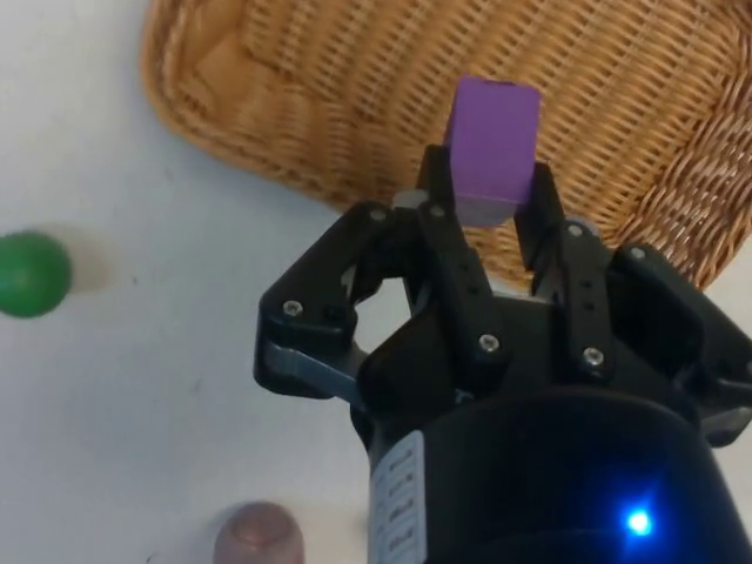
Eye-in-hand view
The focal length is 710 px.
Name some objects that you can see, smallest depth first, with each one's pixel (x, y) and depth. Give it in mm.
1. green ball: [35, 269]; 361 mm
2. brown wicker basket: [645, 132]; 372 mm

